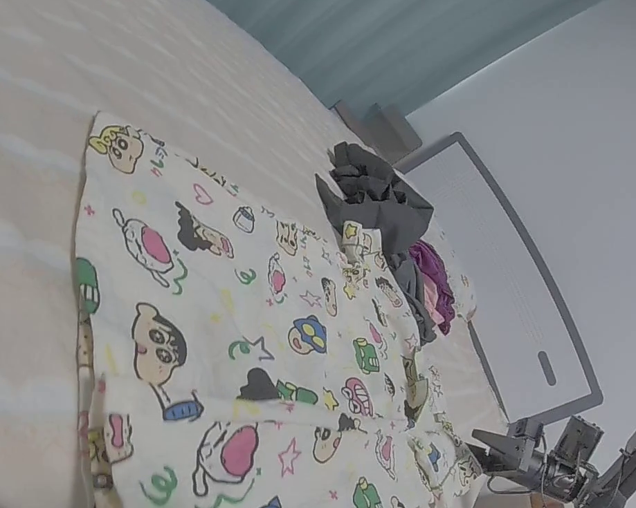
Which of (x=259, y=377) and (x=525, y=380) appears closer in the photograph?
(x=259, y=377)

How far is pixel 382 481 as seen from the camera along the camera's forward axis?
0.285 meters

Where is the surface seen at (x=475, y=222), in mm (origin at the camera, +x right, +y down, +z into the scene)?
(782, -176, 1812)

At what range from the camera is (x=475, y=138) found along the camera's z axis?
1952 mm

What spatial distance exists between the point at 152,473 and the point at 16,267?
4.66 inches

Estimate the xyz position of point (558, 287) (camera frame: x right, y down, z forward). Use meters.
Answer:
(1.098, 0.095, 1.543)

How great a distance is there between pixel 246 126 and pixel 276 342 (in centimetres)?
36.8

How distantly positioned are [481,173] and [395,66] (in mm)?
693

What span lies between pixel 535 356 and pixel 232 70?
1.596m

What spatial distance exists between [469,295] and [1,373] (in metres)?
1.603

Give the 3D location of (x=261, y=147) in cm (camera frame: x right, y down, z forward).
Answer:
(-7.6, -15.6, 52.5)

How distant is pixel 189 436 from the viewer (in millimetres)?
139

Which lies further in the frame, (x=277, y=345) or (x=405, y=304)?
(x=405, y=304)

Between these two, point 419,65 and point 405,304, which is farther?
point 419,65

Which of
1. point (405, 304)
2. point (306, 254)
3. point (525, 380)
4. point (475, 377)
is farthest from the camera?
point (525, 380)

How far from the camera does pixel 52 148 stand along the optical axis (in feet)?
0.638

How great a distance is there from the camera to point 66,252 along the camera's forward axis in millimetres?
163

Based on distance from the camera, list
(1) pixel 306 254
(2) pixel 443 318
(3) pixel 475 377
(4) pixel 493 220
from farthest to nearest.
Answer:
(4) pixel 493 220
(3) pixel 475 377
(2) pixel 443 318
(1) pixel 306 254

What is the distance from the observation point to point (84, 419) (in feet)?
0.392

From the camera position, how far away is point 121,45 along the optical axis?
1.183 feet

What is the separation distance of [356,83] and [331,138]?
1.019m

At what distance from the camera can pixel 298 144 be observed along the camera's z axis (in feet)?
2.369

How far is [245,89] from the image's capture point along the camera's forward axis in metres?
0.650
